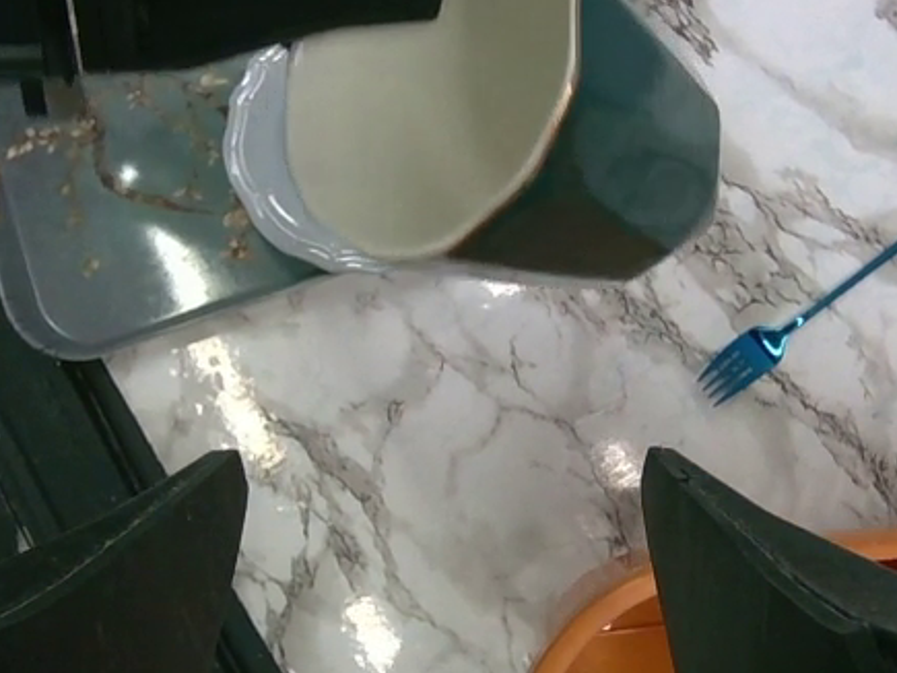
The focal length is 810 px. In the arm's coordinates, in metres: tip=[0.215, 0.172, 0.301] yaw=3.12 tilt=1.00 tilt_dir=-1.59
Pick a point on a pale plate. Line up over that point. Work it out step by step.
Pale plate: pixel (264, 184)
Spot straight below the gripper: (470, 465)
Offset right in the image ~ -0.106 m
Offset up in the image ~ 0.149 m
Image right, in the arm's axes = (cos(yaw), sin(yaw)) = (cos(3.12), sin(3.12)) = (-1.000, 0.022)
Image up, in the arm's axes = (-sin(yaw), cos(yaw)) = (-0.022, -1.000)
Move = offset right * image right + offset up * image up = -0.106 * (-1.000, 0.022) + 0.149 * (-0.022, -1.000) = (0.103, -0.151) m
Goal = tip + move = (0.215, 0.172) + (0.103, -0.151) = (0.318, 0.021) m
Distance to move = sqrt(0.103**2 + (-0.151)**2) = 0.183 m
Lined up to begin with (within 0.02 m)? 0.183 >= 0.02, so no
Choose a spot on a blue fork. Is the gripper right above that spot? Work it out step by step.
Blue fork: pixel (753, 354)
Spot straight below the gripper: (470, 465)
Offset right in the image ~ 0.154 m
Offset up in the image ~ 0.056 m
Image right, in the arm's axes = (cos(yaw), sin(yaw)) = (cos(3.12), sin(3.12)) = (-1.000, 0.022)
Image up, in the arm's axes = (-sin(yaw), cos(yaw)) = (-0.022, -1.000)
Move = offset right * image right + offset up * image up = 0.154 * (-1.000, 0.022) + 0.056 * (-0.022, -1.000) = (-0.155, -0.053) m
Goal = tip + move = (0.215, 0.172) + (-0.155, -0.053) = (0.060, 0.119) m
Distance to move = sqrt((-0.155)**2 + (-0.053)**2) = 0.164 m
Lined up (within 0.02 m)? 0.164 >= 0.02, so no
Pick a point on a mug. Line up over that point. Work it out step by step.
Mug: pixel (524, 129)
Spot straight below the gripper: (470, 465)
Offset right in the image ~ 0.018 m
Offset up in the image ~ 0.068 m
Image right, in the arm's axes = (cos(yaw), sin(yaw)) = (cos(3.12), sin(3.12)) = (-1.000, 0.022)
Image up, in the arm's axes = (-sin(yaw), cos(yaw)) = (-0.022, -1.000)
Move = offset right * image right + offset up * image up = 0.018 * (-1.000, 0.022) + 0.068 * (-0.022, -1.000) = (-0.019, -0.068) m
Goal = tip + move = (0.215, 0.172) + (-0.019, -0.068) = (0.196, 0.104) m
Distance to move = sqrt((-0.019)**2 + (-0.068)**2) = 0.071 m
Lined up to begin with (within 0.02 m)? 0.071 >= 0.02, so no
